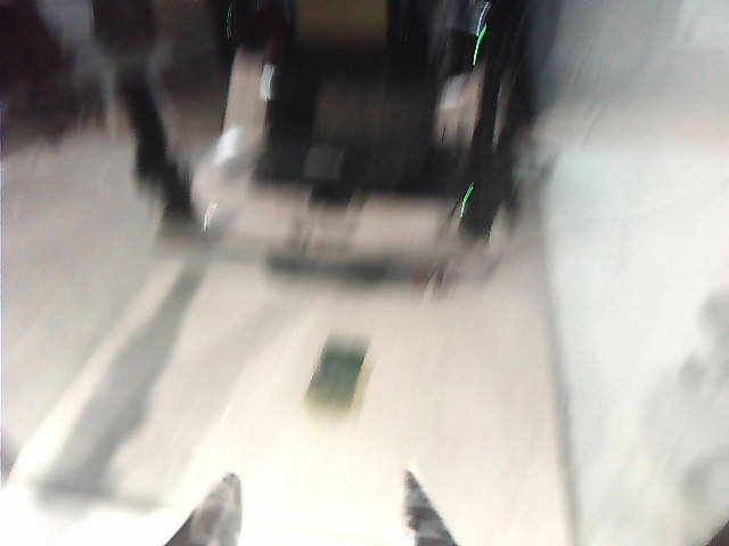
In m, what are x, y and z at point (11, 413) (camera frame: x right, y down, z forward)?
(-0.541, 0.214, 0.781)

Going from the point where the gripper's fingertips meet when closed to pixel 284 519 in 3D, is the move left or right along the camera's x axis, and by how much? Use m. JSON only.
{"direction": "left", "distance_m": 0.098}

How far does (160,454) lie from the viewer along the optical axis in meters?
0.715

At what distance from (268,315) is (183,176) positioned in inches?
14.17

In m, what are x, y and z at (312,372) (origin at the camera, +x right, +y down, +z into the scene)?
(-0.091, 0.159, 0.811)

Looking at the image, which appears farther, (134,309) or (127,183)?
(127,183)

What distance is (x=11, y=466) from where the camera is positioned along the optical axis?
2.333 ft

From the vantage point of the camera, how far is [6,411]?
2.571 ft

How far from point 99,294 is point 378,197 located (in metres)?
0.583

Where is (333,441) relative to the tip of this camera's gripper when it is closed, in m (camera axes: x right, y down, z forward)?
(-0.043, 0.199, 0.621)

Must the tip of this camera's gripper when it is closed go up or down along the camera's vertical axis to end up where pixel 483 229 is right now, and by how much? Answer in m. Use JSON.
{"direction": "up", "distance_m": 0.120}

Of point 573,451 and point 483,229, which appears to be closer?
point 573,451

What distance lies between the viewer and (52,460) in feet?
2.355

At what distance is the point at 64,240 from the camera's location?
44.19 inches

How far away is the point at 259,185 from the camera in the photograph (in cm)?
119.3

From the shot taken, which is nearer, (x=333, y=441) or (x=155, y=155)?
(x=333, y=441)

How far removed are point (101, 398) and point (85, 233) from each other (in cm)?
49.0

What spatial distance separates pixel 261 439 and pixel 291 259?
1.252 ft

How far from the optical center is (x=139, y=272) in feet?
3.359

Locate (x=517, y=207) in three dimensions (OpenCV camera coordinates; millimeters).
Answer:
(319, -139, 1128)

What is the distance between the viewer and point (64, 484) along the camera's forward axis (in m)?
0.690

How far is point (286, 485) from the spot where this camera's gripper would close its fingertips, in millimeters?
633

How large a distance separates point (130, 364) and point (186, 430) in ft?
0.583

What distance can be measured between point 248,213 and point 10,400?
0.538 m

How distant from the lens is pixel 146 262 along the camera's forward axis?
1.045 metres
